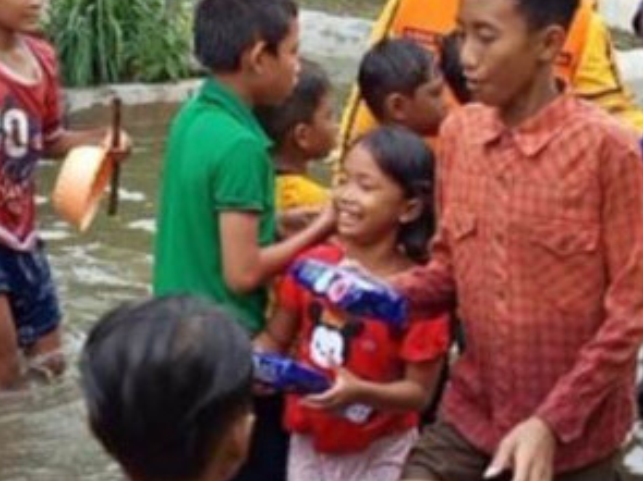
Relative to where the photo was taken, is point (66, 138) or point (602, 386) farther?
point (66, 138)

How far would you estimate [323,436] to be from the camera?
4.06 metres

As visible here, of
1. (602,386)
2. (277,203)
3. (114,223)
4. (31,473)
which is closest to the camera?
(602,386)

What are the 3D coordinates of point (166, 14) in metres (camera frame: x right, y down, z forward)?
(-1.00, -1.47, 11.42)

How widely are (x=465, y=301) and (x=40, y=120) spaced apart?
7.44 feet

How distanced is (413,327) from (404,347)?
8 centimetres

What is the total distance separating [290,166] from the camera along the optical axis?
4481 millimetres

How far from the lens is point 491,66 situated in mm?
3427

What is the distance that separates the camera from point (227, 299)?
13.4ft

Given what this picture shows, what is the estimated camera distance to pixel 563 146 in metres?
3.48

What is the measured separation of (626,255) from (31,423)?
2.88 m

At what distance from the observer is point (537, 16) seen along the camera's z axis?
11.1 ft

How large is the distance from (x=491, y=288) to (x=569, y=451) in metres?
0.37

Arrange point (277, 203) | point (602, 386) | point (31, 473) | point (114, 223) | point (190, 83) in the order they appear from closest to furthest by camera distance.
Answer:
point (602, 386) → point (277, 203) → point (31, 473) → point (114, 223) → point (190, 83)

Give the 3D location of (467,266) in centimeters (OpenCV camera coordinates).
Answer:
(30, 5, 365)

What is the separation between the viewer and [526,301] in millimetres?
3559

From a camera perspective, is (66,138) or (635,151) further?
(66,138)

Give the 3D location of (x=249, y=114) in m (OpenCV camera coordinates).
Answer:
(-0.16, -0.29, 4.04)

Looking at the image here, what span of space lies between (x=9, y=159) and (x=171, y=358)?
129 inches

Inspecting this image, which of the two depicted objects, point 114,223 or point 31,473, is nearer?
point 31,473

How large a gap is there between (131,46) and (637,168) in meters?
8.03

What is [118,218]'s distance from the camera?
8.41m

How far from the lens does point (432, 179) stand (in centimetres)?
397
